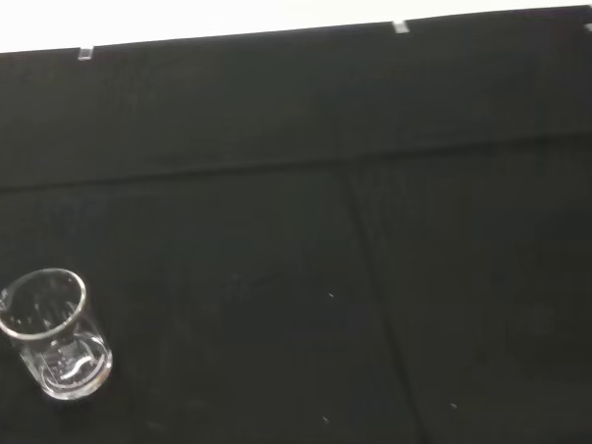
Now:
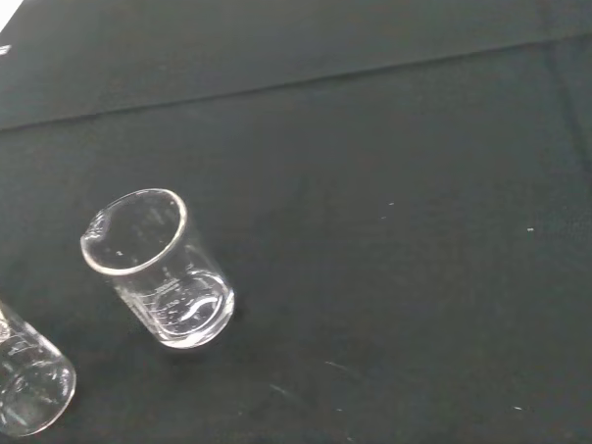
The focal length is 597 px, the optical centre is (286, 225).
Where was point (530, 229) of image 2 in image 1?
[331, 297]
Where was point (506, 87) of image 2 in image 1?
[313, 191]
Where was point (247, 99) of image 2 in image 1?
[110, 187]
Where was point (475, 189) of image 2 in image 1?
[294, 267]
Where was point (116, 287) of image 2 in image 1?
[22, 351]
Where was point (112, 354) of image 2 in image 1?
[2, 409]
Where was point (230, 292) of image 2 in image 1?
[109, 352]
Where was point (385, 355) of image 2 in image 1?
[234, 392]
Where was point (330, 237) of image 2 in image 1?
[189, 304]
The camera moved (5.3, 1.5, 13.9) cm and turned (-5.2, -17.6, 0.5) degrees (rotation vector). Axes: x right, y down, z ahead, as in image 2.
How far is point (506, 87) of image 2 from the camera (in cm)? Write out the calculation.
Same point in image 1: (313, 191)
Lens distortion: small
Corrected for the turn = (313, 191) rotated by (5.2, 17.6, -0.5) degrees = (506, 131)
Shift in y = 131 - 87 = 44 px
Pixels from centre = 131 - 225 = -94 px
Depth = (focal length × move down - pixels from centre × move ahead) / shift = (597 × 1.5 - (-94) × 13.9) / 44 = (895.5 - (-1306.6)) / 44 = 2202.1 / 44 = 50.0 cm
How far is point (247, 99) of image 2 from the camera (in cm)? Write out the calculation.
Same point in image 1: (110, 187)
Lens distortion: small
Corrected for the turn = (110, 187) rotated by (5.2, 17.6, -0.5) degrees = (297, 135)
Shift in x = 297 - 247 = 50 px
Pixels from centre = 297 - 286 = 11 px
Depth = (focal length × move right - pixels from centre × move ahead) / shift = (597 × 5.3 - 11 × 13.9) / 50 = (3164.1 - 152.9) / 50 = 3011.2 / 50 = 60.2 cm
